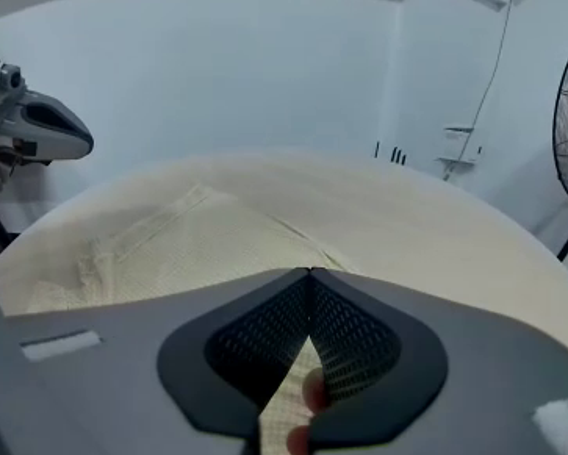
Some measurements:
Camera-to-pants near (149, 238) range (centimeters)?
About 37.9 cm
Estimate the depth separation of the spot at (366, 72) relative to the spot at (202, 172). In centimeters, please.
About 35.4 cm
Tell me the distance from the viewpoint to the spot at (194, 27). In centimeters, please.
About 69.7 cm
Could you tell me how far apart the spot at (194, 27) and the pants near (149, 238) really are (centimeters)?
About 85.4 cm
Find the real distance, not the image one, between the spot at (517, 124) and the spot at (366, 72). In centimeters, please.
About 91.0 cm
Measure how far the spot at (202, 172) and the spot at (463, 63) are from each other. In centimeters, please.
About 133.5 cm
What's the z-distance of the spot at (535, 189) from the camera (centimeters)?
About 87.8 cm
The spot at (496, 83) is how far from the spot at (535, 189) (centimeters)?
About 64.2 cm
